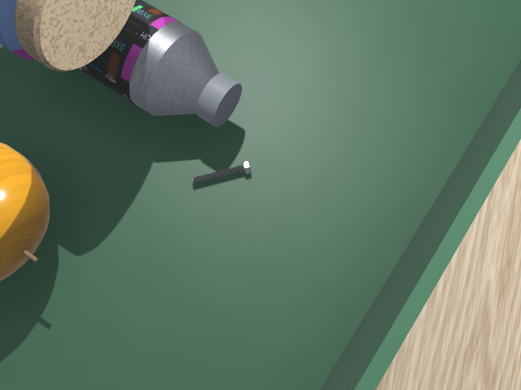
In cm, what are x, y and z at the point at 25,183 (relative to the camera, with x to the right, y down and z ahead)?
(-12.4, -0.6, 31.2)

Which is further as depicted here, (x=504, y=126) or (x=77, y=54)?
(x=77, y=54)

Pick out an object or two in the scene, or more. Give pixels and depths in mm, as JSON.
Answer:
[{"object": "bottle", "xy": [164, 68], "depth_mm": 340}]

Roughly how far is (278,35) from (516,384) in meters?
0.266

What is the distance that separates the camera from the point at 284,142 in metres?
0.382

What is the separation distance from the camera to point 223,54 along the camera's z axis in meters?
0.405

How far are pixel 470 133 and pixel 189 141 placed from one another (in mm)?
182

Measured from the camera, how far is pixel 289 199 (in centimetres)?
36.9

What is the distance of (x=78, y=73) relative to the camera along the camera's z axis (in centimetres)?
40.2

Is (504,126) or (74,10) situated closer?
(504,126)

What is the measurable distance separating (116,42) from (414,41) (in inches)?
7.87

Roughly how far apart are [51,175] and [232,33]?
15.5 centimetres

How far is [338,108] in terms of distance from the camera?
1.277ft

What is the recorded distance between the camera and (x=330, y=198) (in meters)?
0.368

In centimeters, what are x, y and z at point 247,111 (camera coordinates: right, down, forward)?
(-0.9, -5.5, 39.0)

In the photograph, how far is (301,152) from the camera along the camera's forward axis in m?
0.379

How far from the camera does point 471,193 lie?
7.54 inches

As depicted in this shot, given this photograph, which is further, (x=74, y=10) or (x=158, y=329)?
(x=158, y=329)
